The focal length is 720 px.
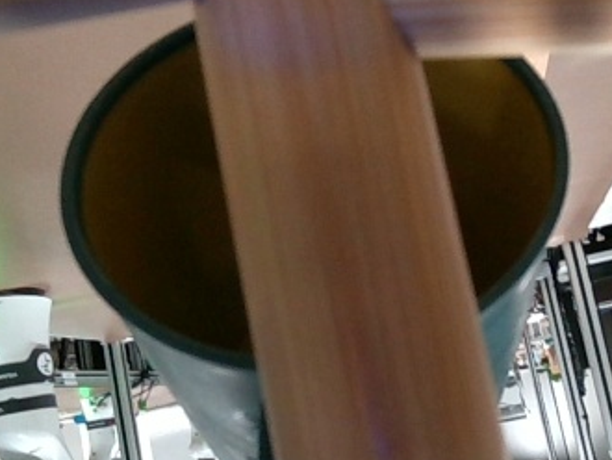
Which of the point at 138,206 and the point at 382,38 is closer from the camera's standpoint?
the point at 382,38

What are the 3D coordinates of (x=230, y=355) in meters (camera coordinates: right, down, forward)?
(-0.010, 0.018, 0.101)

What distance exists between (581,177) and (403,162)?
3.701 ft

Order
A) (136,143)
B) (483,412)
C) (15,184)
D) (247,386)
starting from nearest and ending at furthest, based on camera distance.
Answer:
(483,412)
(247,386)
(136,143)
(15,184)

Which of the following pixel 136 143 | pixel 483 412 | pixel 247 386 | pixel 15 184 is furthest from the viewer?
pixel 15 184

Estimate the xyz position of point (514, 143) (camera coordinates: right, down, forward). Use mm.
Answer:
(38, -16, 129)

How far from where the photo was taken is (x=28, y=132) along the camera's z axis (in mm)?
648

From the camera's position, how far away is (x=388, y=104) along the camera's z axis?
72mm

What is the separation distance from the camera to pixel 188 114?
145 mm

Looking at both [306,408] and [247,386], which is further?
[247,386]

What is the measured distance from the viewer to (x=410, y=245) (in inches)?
2.73

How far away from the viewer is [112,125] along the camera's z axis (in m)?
0.132

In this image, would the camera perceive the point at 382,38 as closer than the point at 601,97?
Yes

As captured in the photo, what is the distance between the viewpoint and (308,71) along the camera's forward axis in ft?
0.240

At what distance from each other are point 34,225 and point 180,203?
0.783 metres

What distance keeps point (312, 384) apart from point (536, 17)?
0.042 metres

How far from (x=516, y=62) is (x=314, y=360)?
0.074 metres

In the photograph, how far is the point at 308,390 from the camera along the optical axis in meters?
0.069

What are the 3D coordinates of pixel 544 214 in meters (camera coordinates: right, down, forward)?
(0.037, -0.003, 0.108)

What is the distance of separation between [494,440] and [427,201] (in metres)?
0.025

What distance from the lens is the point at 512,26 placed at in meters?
0.072

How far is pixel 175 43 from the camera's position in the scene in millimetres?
135
